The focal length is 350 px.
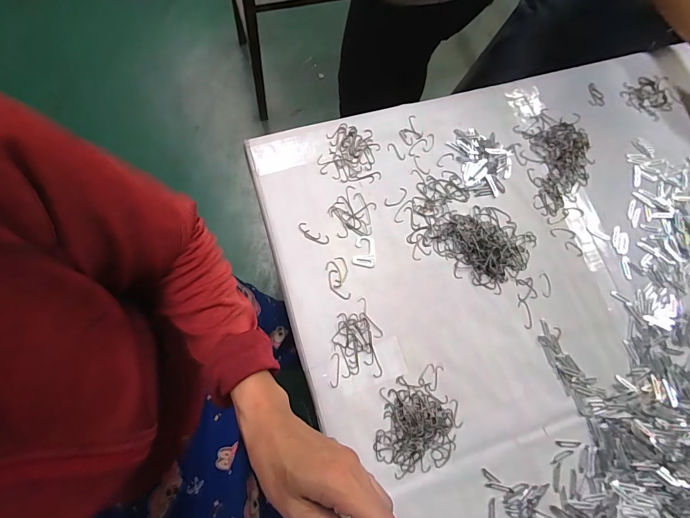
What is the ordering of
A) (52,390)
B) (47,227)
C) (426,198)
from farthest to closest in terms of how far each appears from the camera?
(426,198), (52,390), (47,227)

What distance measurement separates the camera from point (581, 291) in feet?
1.66

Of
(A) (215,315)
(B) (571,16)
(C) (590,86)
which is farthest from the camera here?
(B) (571,16)

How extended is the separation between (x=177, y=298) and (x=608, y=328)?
0.55m

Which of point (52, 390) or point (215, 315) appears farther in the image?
point (215, 315)

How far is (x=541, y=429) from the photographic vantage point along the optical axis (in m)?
0.45

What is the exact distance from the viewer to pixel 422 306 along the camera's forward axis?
47.5cm

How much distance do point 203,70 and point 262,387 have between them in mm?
1507

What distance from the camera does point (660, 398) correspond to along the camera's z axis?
0.47 m

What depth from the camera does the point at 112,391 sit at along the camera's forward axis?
9.84 inches

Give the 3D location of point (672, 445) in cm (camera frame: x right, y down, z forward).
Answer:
(38.9, 22.2, 44.7)

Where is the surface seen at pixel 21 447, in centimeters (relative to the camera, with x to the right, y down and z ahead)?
(-19.6, 11.4, 20.2)

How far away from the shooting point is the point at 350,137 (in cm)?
51.1

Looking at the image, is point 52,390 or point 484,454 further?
point 484,454

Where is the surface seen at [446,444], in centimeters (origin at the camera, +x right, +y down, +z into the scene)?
(12.1, 22.3, 43.5)

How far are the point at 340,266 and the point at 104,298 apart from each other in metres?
0.29

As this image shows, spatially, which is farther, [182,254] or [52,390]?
[182,254]

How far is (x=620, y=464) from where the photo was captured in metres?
0.45

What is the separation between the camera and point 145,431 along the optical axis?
0.28 metres

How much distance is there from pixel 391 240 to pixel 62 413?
386mm

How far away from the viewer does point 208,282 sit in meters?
0.32

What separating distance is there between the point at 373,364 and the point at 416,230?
0.625ft

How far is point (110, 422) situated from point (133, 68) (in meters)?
1.56
